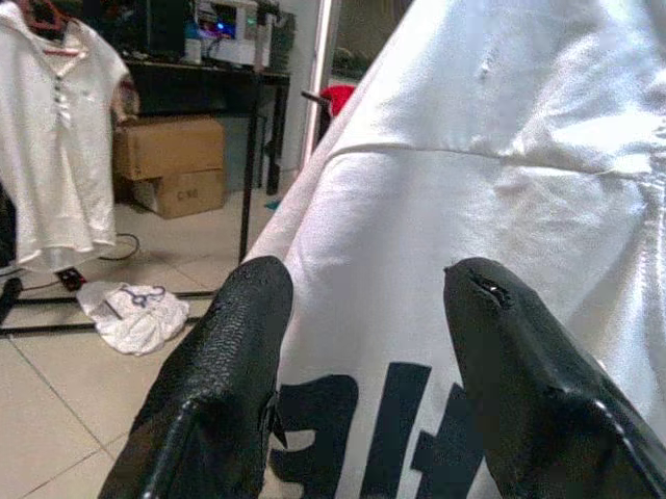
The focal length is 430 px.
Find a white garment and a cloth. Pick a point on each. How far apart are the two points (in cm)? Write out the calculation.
White garment: pixel (56, 98), depth ≈ 101.5 cm
Cloth: pixel (137, 317), depth ≈ 127.6 cm
Gap across the image ≈ 57.3 cm
Depth gap = 127.6 - 101.5 = 26.1 cm
Total distance = sqrt(gap across the image^2 + depth gap^2) = sqrt(57.3^2 + 26.1^2) = 63.0 cm
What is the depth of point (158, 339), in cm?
123.6
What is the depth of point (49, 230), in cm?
108.7
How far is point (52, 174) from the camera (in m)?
1.048
